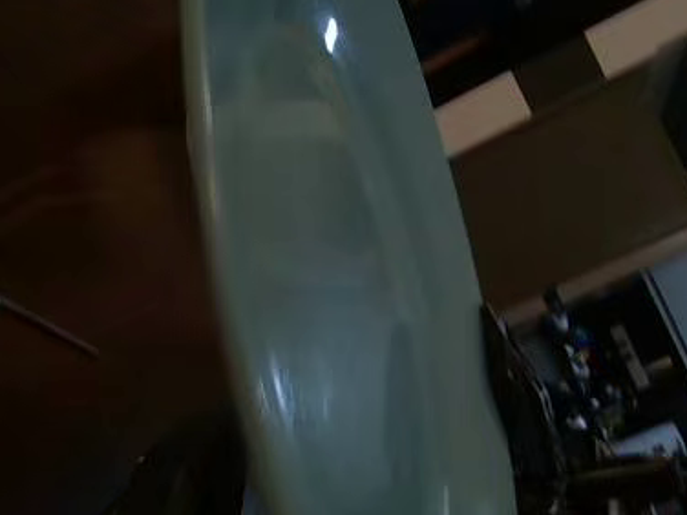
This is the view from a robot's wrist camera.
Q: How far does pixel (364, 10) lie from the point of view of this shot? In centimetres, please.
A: 19.7
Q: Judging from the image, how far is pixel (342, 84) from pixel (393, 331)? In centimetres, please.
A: 6.1
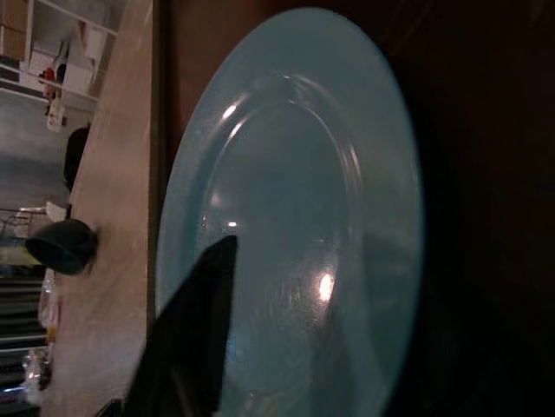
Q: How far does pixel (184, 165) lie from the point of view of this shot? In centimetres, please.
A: 24.1
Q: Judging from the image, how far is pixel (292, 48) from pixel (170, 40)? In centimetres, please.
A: 27.8
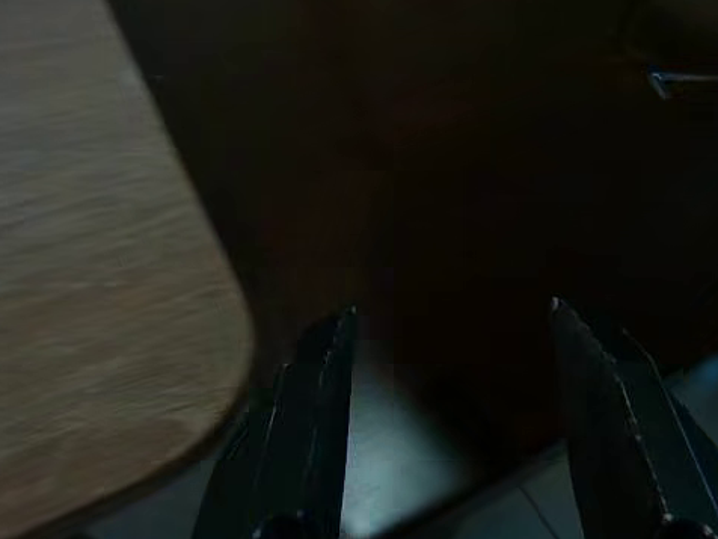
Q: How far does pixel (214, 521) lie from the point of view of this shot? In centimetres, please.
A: 6.8
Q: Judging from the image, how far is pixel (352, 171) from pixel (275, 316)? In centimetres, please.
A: 5.8
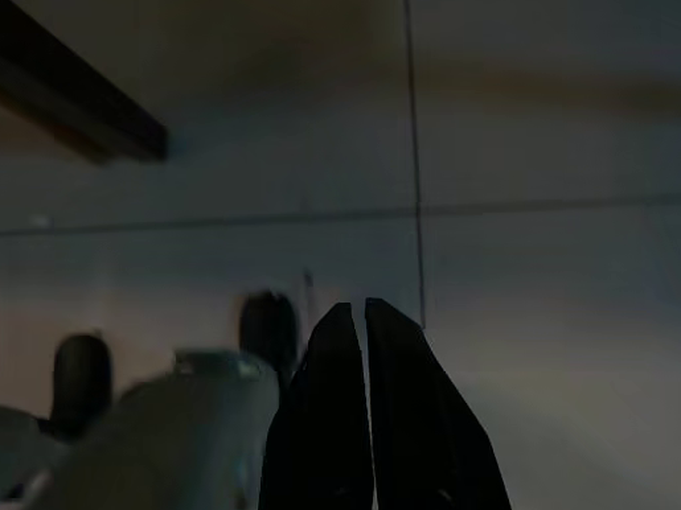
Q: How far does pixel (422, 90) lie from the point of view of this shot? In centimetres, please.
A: 67.5
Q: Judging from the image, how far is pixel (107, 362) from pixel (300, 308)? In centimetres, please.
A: 25.4
